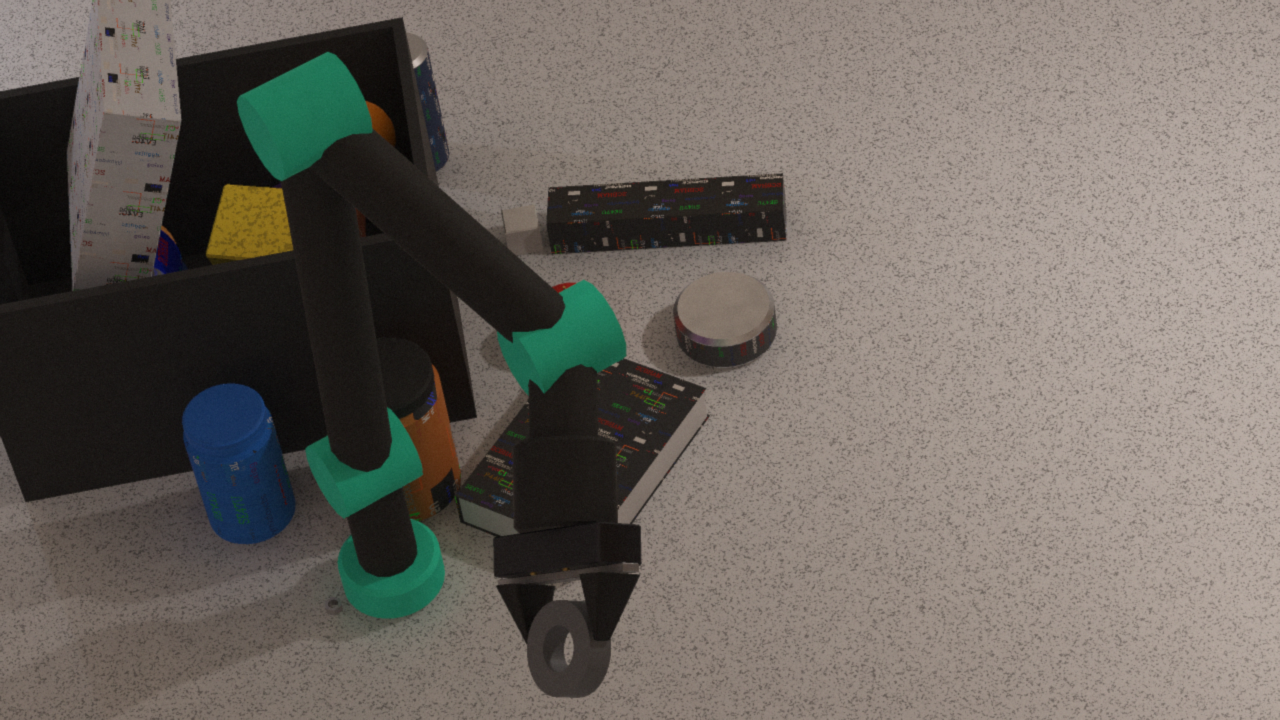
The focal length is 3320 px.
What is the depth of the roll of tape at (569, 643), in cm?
222.5
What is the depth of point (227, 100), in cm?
279.6
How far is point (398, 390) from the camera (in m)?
2.598
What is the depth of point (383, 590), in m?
2.597
